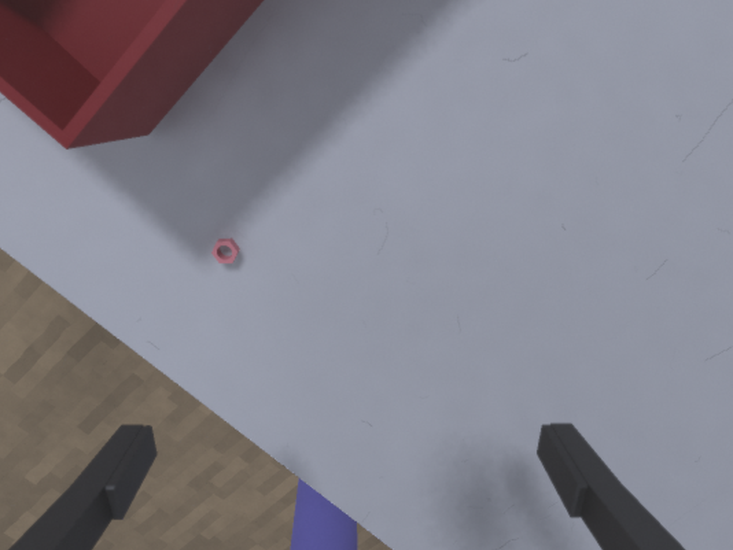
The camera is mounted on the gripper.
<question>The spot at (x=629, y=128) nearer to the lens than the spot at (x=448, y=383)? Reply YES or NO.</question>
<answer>YES</answer>
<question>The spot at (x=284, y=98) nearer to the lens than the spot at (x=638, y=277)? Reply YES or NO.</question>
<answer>YES</answer>
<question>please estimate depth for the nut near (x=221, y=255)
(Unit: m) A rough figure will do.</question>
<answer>0.19 metres</answer>
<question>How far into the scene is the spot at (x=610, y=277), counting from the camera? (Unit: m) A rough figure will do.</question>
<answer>0.21 metres</answer>
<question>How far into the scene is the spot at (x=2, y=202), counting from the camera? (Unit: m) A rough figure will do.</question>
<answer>0.18 metres</answer>
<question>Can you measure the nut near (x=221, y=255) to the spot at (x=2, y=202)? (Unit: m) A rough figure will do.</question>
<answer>0.09 metres</answer>
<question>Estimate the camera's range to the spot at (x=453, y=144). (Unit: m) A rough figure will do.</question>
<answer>0.18 metres</answer>
